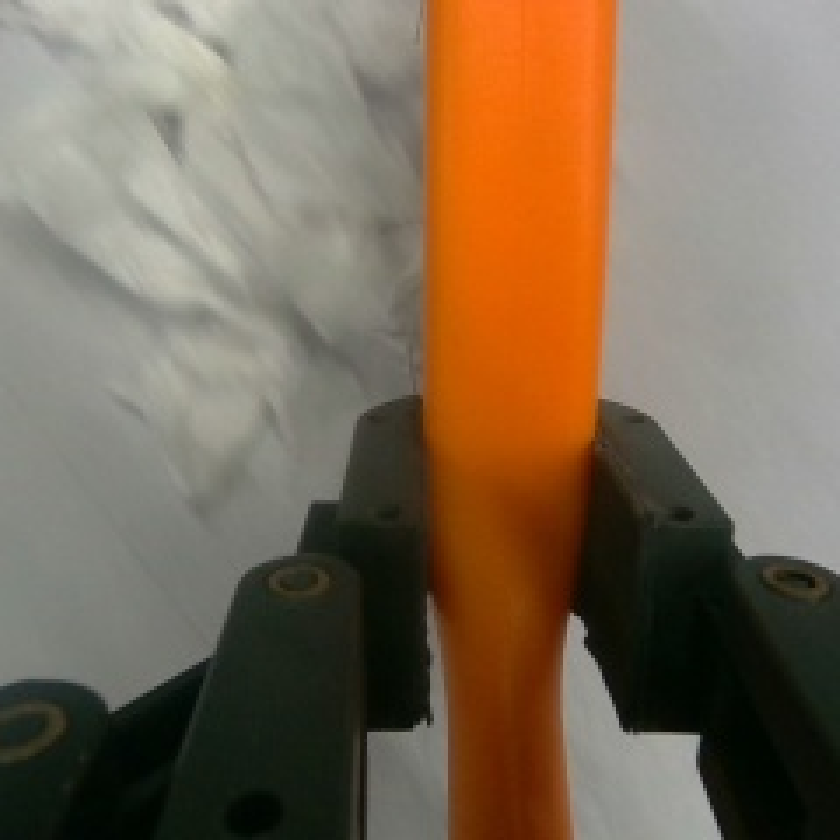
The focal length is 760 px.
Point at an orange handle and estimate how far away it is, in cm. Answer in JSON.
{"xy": [519, 50], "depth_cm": 8.1}
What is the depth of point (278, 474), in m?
0.162
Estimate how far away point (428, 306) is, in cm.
9.1
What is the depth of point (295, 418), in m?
0.164
